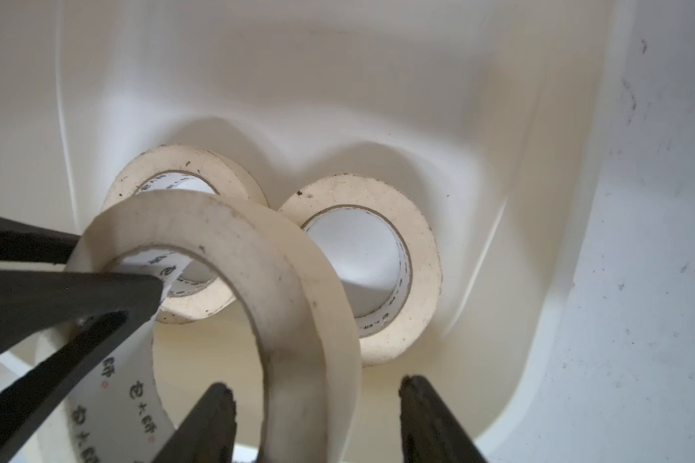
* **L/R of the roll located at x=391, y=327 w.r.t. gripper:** Right.
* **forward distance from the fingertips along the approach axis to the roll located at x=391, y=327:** 10cm.
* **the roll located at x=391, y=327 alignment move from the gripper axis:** Right: 5cm, down: 7cm.
